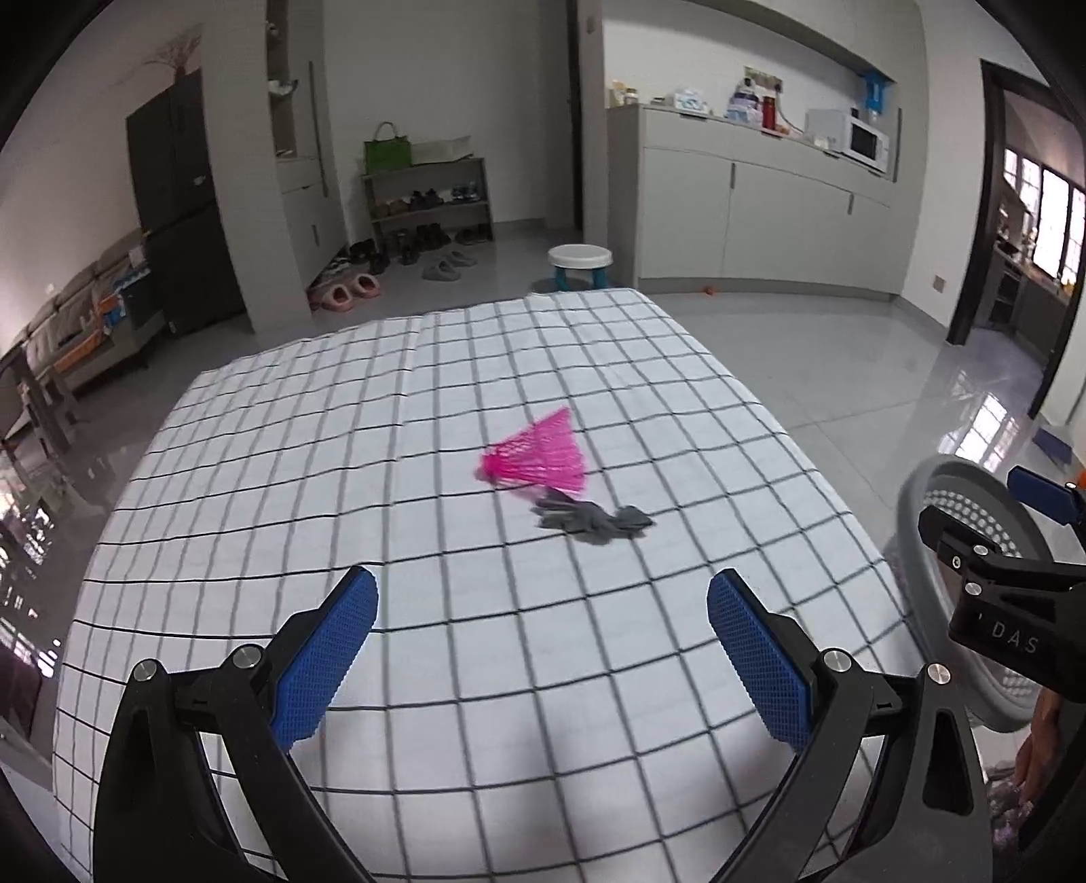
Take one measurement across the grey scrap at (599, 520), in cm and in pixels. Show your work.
True size ≈ 7.2 cm
Endpoints: (534, 506), (643, 530)
Size in pixels = √((643 − 534)² + (530 − 506)²) = 112 px
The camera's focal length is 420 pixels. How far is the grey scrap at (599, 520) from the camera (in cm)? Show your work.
Distance from the camera = focal length × true size / size in pixels = 420 × 7.2 / 112 = 27.0 cm
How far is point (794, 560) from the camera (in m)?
0.23
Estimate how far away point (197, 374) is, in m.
1.52
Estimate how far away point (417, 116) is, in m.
1.95
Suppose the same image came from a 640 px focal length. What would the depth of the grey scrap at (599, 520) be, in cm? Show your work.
Distance from the camera = focal length × true size / size in pixels = 640 × 7.2 / 112 = 41.1 cm
